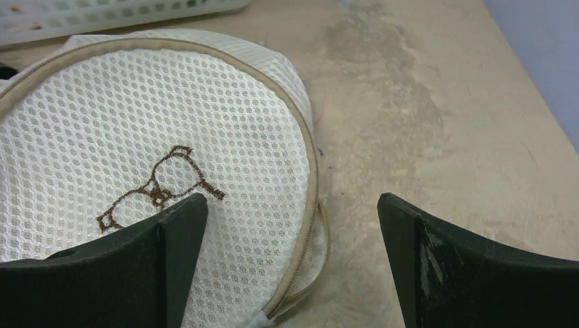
how far forward must the claw go to be level with the white basket at 35,20
Give it in inches. Number only.
3.6

How much lateral travel brings the tool tip in line with the white basket at 35,20? Give it in inches. Number only. Count right as positive.
-5.9

